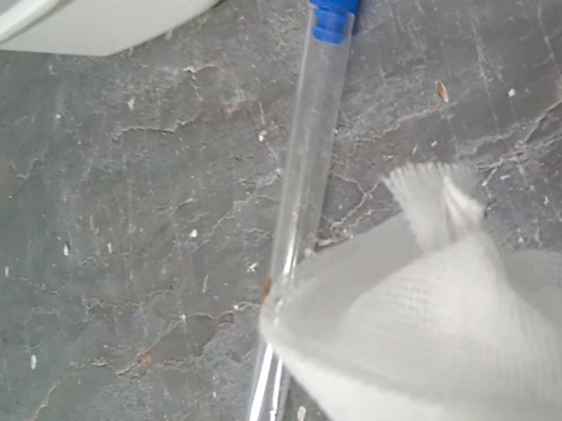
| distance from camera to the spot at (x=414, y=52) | 17.9 cm. |
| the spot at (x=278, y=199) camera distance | 23.2 cm. |
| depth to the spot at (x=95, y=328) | 34.2 cm. |
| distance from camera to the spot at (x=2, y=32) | 23.9 cm. |
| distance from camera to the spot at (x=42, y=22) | 24.1 cm. |
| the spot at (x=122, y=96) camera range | 32.0 cm. |
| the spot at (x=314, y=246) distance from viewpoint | 21.5 cm. |
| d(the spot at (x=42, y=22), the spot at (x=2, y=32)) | 1.2 cm. |
